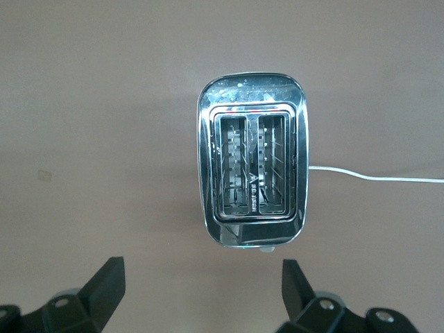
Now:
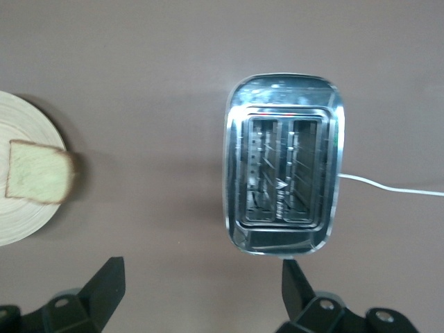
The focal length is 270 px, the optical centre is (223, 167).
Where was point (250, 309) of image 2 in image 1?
[242, 305]
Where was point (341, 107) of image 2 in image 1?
[304, 100]
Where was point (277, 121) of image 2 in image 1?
[245, 118]
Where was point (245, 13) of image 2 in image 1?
[216, 18]
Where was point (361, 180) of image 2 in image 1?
[341, 171]
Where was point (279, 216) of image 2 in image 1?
[254, 209]
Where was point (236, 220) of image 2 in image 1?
[213, 215]
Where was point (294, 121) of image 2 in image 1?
[262, 117]
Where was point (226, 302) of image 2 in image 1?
[219, 300]
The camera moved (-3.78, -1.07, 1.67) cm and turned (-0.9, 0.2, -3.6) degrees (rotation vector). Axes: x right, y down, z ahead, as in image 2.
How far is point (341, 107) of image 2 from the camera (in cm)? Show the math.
Same point in image 1: (304, 100)
Lens distortion: small
With the camera's turn undone = (304, 100) rotated by (0.9, -0.2, 3.6) degrees = (307, 101)
Shift in x = 307 - 341 = -34 px
Pixels from centre = 307 - 223 = 84 px
Depth = (focal length × move right - pixels from centre × move ahead) / shift = (270 × (-3.78) - 84 × 1.67) / (-34) = (-1020.6 - 140.28) / (-34) = -1160.88 / (-34) = 34.1 cm
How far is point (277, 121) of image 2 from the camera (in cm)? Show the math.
Same point in image 1: (245, 118)
Lens distortion: small
With the camera's turn undone = (245, 118) rotated by (0.9, -0.2, 3.6) degrees = (247, 115)
Shift in x = 247 - 277 = -30 px
Pixels from centre = 247 - 223 = 24 px
Depth = (focal length × move right - pixels from centre × move ahead) / shift = (270 × (-3.78) - 24 × 1.67) / (-30) = (-1020.6 - 40.08) / (-30) = -1060.68 / (-30) = 35.4 cm
